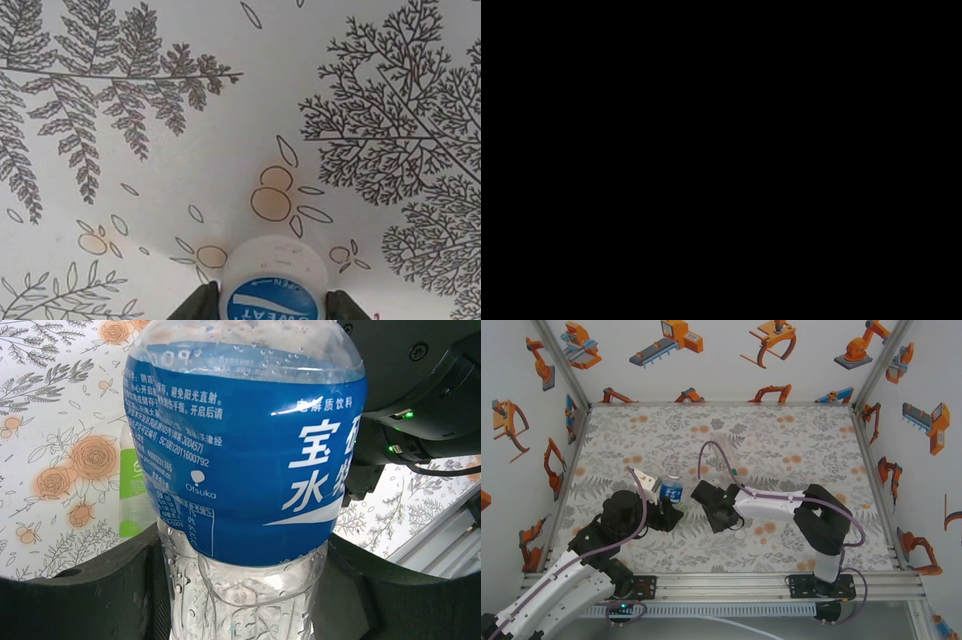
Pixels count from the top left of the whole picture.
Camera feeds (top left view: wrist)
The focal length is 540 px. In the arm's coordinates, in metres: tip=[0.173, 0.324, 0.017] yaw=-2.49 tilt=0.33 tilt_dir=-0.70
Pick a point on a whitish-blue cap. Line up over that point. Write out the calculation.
Whitish-blue cap: at (273, 300)
Where the gripper would land: (273, 300)
Gap right in the picture ≈ 0.000 m
Gap up in the picture ≈ 0.007 m
Picture right, in the arm's axes = (cos(yaw), sin(yaw)) = (cos(-2.49), sin(-2.49)) = (-0.795, -0.606)
Picture up, in the arm's axes = (-sin(yaw), cos(yaw)) = (0.606, -0.795)
Move = gap right * picture right + gap up * picture up = 0.000 * (-0.795, -0.606) + 0.007 * (0.606, -0.795) = (0.004, -0.006) m
Goal = tip + move = (0.173, 0.324) + (0.004, -0.006) = (0.177, 0.318) m
Length of the move = sqrt(0.004^2 + (-0.006)^2) = 0.007 m
Lined up before the move (within 0.02 m)? 0.007 < 0.02, so yes
